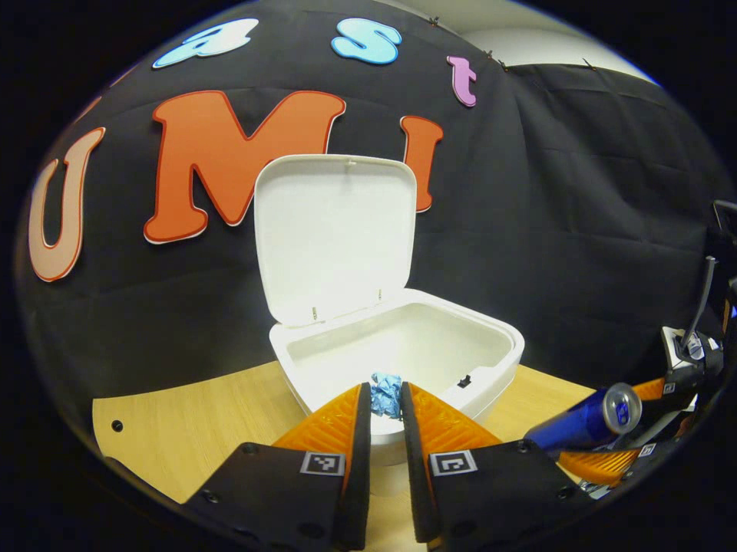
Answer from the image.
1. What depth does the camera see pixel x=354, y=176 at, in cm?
I'd estimate 24.3 cm.
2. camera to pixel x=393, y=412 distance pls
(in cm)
12.6 cm.
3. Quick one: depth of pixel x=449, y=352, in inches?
11.4 in, roughly.
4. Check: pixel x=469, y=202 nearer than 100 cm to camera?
Yes
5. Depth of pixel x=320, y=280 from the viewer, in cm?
The camera is 26.9 cm from pixel x=320, y=280.
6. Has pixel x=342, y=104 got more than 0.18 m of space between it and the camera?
Yes
